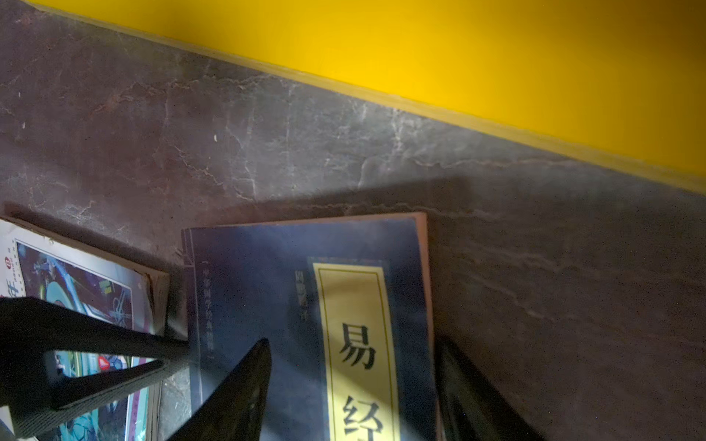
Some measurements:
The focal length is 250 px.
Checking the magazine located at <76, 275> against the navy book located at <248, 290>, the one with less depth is the navy book.
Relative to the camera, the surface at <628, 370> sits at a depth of 7.5 cm.
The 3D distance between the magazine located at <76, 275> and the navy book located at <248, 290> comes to 16.8 cm.
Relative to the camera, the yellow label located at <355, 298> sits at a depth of 8.9 cm.
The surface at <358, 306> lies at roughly 8.9 cm from the camera.
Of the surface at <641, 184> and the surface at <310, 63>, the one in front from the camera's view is the surface at <641, 184>.
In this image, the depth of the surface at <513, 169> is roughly 8.5 cm.
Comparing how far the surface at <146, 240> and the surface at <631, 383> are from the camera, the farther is the surface at <146, 240>.
